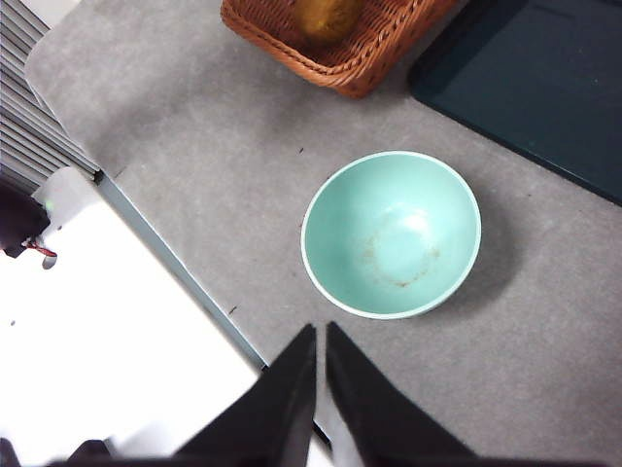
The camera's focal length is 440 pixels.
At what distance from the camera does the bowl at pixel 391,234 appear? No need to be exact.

roughly 35 centimeters

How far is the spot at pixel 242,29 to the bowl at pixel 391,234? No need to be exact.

roughly 24 centimeters

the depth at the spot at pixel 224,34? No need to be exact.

roughly 51 centimeters

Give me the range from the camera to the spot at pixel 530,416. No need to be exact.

roughly 27 centimeters

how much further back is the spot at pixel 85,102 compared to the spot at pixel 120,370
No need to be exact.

roughly 17 centimeters

